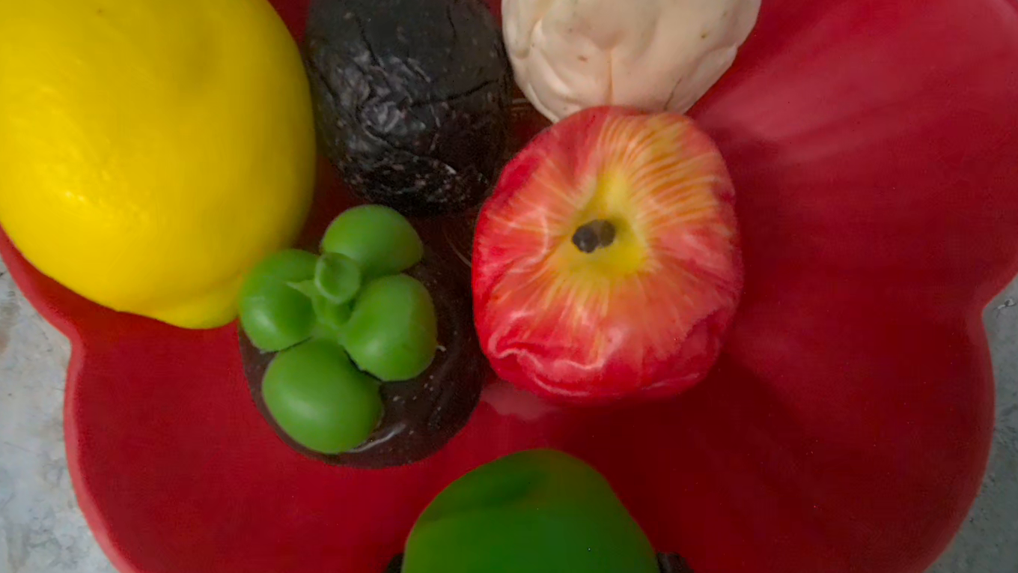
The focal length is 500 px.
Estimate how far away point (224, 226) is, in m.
0.110
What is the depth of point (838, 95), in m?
0.150
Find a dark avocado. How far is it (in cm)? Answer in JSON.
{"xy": [411, 76], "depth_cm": 11.8}
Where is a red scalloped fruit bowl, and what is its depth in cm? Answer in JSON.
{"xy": [885, 239], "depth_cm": 13.8}
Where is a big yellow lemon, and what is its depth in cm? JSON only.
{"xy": [123, 98], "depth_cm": 9.7}
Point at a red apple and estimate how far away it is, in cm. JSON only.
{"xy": [605, 255], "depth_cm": 10.2}
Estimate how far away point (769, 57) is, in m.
0.160
